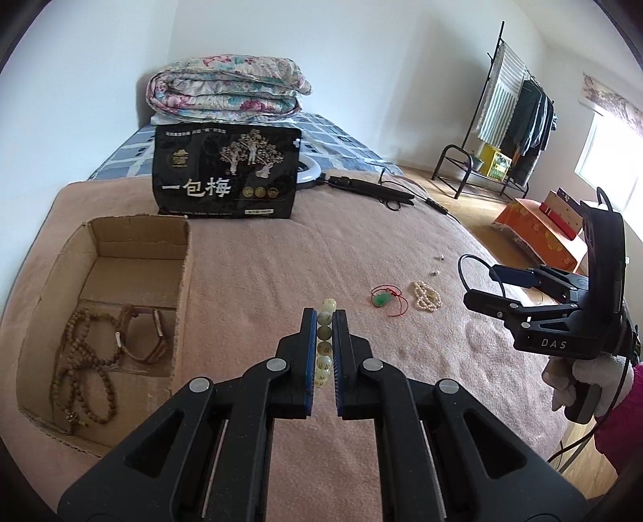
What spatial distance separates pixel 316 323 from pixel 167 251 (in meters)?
0.255

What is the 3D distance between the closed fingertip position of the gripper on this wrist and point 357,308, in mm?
174

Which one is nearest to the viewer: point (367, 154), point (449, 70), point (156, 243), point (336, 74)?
point (156, 243)

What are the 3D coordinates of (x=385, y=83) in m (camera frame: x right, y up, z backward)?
(0.453, 1.229, -1.451)

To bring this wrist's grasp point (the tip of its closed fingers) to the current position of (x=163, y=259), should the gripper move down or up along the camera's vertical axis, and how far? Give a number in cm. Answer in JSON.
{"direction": "up", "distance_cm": 2.7}

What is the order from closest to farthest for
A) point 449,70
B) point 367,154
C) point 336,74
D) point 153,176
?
point 153,176 < point 367,154 < point 336,74 < point 449,70

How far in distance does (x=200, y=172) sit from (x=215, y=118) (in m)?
0.775

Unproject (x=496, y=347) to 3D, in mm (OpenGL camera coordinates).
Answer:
(260, -142, -284)

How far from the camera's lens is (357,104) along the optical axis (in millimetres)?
1520

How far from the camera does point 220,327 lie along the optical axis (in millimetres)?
235

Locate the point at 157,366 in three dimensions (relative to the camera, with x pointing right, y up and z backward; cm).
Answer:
(-15.4, -10.6, -17.6)

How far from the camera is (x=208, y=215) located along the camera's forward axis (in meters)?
0.365

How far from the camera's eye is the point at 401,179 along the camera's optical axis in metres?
0.711

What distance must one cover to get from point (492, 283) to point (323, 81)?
1.532 meters

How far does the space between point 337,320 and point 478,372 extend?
0.891ft

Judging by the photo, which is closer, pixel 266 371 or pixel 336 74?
pixel 266 371

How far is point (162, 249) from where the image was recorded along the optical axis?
26.9 centimetres

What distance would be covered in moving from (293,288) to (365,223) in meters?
0.220

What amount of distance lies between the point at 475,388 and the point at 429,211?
17.89 inches

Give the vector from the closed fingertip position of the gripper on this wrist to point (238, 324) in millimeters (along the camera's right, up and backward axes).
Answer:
(-88, -40, -113)

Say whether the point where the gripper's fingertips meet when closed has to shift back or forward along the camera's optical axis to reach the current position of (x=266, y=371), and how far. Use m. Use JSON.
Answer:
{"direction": "back", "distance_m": 0.060}

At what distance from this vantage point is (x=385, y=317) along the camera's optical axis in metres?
0.293

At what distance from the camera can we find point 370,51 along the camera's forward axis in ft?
4.109

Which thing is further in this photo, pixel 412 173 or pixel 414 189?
pixel 412 173

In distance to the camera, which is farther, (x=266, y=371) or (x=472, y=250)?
(x=472, y=250)

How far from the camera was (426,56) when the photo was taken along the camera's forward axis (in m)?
1.345

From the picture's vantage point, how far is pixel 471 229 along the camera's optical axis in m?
1.376
